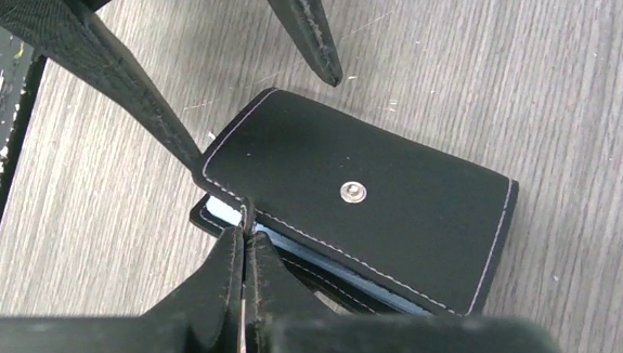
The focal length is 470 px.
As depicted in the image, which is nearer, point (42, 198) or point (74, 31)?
point (74, 31)

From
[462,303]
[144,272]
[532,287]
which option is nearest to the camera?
[462,303]

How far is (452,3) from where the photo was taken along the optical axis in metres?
0.21

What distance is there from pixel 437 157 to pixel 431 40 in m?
0.06

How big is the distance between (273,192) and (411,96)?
82 mm

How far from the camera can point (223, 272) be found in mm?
103

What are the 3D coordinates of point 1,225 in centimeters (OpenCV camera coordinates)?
(-17.6, 2.8, 24.5)

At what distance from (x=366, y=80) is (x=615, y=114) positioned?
96 mm

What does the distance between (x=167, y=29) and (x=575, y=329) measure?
0.744 ft

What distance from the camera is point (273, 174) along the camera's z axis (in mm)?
173

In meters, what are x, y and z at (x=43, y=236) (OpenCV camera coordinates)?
(-0.146, 0.033, 0.239)

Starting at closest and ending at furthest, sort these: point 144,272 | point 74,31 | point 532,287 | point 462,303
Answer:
point 74,31, point 462,303, point 532,287, point 144,272

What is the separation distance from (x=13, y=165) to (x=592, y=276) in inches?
11.29

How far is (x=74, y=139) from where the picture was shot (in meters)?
0.24

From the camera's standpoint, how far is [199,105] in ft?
0.76

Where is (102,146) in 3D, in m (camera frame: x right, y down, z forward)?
(-0.112, -0.016, 0.239)

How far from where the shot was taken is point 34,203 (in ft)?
0.80

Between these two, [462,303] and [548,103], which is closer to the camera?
[462,303]

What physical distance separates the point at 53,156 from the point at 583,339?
10.27 inches

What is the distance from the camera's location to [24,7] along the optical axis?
0.11 meters

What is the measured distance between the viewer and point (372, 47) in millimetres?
218

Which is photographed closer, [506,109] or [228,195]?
[228,195]

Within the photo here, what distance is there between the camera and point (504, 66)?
206 millimetres
